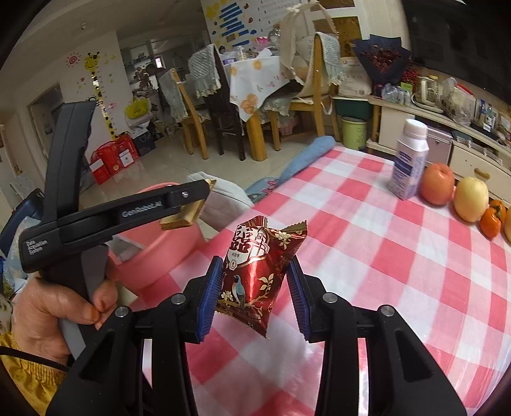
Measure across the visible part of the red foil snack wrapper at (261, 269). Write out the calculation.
Real size ≈ 3.6 cm
Endpoints: (225, 255), (283, 278)
Size in the image = sqrt((283 - 225)^2 + (278 - 255)^2) = 62 px
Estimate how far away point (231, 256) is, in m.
0.109
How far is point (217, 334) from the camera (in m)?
0.181
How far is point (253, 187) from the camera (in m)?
0.740
